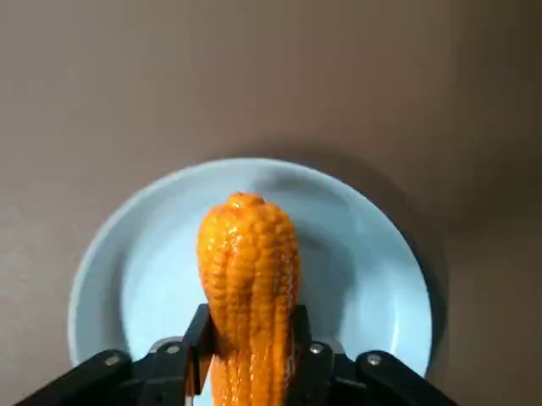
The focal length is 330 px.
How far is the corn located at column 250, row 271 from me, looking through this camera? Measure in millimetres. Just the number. 121
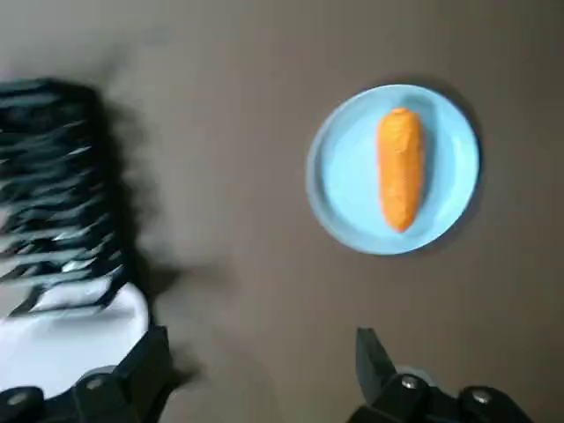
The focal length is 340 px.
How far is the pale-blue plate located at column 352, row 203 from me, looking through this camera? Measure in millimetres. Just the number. 394
